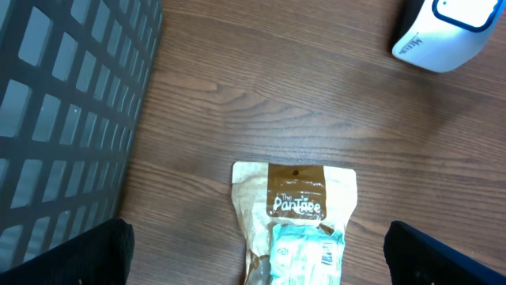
How far must the jaws travel forward to reach the level of the snack pouch seen at column 294, row 201? Answer: 16.5 centimetres more.
Check whether the snack pouch seen at column 294, row 201 lies right of the TCP. Answer: Yes.
